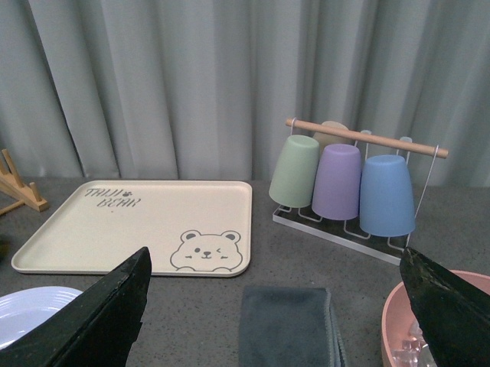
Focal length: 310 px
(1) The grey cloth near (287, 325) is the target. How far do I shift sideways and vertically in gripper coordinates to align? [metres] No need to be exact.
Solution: Right 0.04 metres and down 0.27 metres.
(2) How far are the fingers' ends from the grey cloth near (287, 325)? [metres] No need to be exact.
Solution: 0.31 metres.
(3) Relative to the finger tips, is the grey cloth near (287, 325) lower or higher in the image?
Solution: Lower.
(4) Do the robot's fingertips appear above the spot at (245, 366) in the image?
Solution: Yes.
